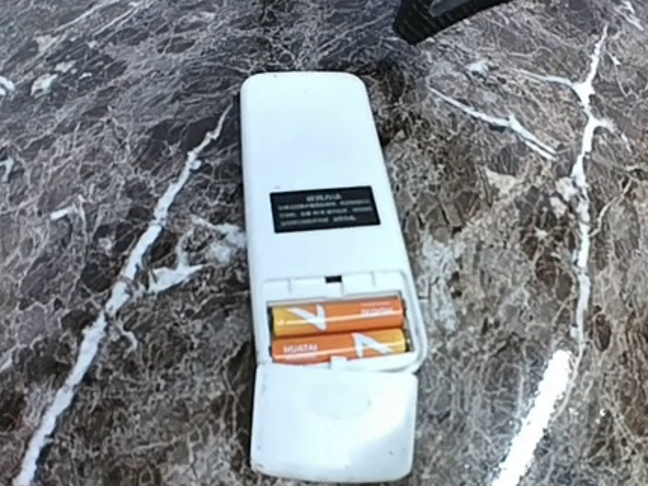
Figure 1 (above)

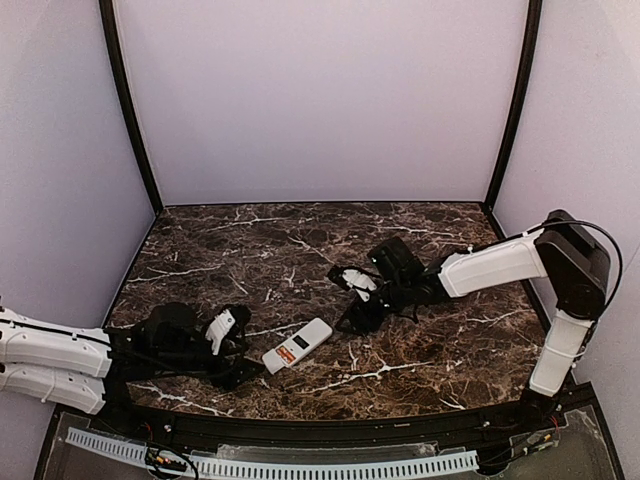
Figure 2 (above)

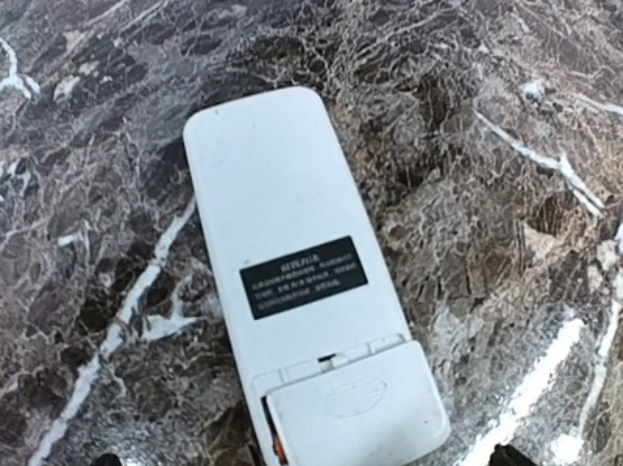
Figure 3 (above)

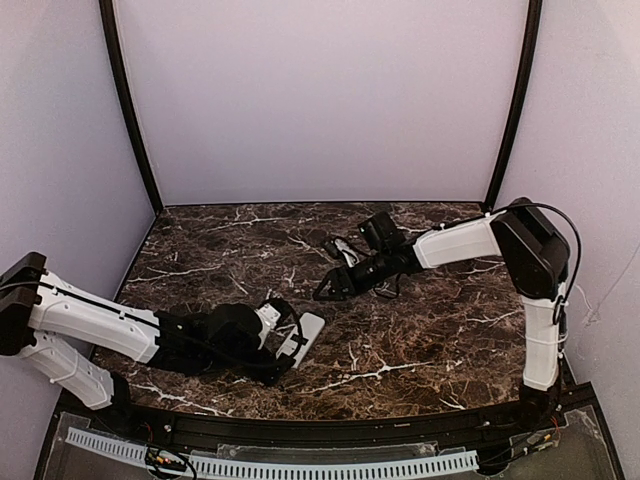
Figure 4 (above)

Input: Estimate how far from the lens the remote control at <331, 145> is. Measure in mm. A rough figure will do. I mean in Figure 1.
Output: About 195 mm.
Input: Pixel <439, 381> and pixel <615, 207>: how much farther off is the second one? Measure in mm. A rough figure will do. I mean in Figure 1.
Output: About 51 mm.
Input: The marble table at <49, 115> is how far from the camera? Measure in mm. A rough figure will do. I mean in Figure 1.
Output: About 214 mm.
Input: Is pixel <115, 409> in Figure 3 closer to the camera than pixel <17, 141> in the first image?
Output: Yes.
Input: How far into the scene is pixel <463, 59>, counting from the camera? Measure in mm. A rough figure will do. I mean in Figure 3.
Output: About 194 mm.
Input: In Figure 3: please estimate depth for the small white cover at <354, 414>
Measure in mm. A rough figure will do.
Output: About 121 mm.
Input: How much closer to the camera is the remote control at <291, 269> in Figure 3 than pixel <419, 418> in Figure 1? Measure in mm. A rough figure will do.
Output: 25 mm.
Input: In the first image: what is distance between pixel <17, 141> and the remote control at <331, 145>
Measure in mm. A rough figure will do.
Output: About 143 mm.
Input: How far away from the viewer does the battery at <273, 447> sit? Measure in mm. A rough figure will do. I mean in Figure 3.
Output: About 119 mm.
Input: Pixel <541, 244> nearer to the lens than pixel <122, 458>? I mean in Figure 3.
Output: No.
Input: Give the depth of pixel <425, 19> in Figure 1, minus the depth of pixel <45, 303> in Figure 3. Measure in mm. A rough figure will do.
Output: 40 mm.
